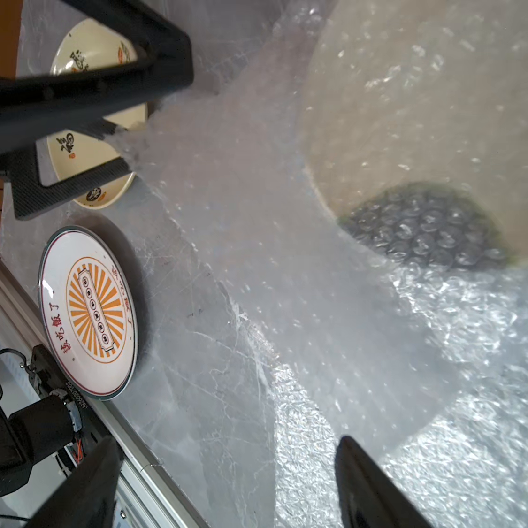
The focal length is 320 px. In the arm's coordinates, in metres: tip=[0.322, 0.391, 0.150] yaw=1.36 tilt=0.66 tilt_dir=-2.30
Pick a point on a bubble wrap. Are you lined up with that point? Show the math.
Bubble wrap: at (503, 382)
Where the gripper would land if it went straight down: (346, 332)
Error right in the image ≈ 0.080 m
Error up in the image ≈ -0.010 m
Image right, in the arm's axes = (cos(yaw), sin(yaw)) = (cos(1.36), sin(1.36)) = (0.209, 0.978)
Image up, in the arm's axes = (-sin(yaw), cos(yaw)) = (-0.978, 0.209)
Move = error right × image right + error up × image up = 0.080 × (0.209, 0.978) + (-0.010) × (-0.978, 0.209) = (0.026, 0.076) m
New position = tip + move = (0.322, 0.391) + (0.026, 0.076) = (0.348, 0.467) m
Length of the move = √(0.026² + 0.076²) = 0.080 m
Lined up (within 0.02 m)? 0.080 ≥ 0.02, so no
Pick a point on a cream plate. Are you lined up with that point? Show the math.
Cream plate: at (84, 292)
Where the gripper would land if it went straight down: (346, 332)
Error right in the image ≈ -0.288 m
Error up in the image ≈ -0.008 m, after correcting for the viewing angle (in raw pixels, the point is above the landing spot)
Image right, in the arm's axes = (cos(yaw), sin(yaw)) = (cos(1.36), sin(1.36)) = (0.209, 0.978)
Image up, in the arm's axes = (-sin(yaw), cos(yaw)) = (-0.978, 0.209)
Move = error right × image right + error up × image up = -0.288 × (0.209, 0.978) + (-0.008) × (-0.978, 0.209) = (-0.052, -0.283) m
New position = tip + move = (0.322, 0.391) + (-0.052, -0.283) = (0.270, 0.108) m
Length of the move = √((-0.052)² + (-0.283)²) = 0.288 m
Lined up (within 0.02 m)? 0.288 ≥ 0.02, so no
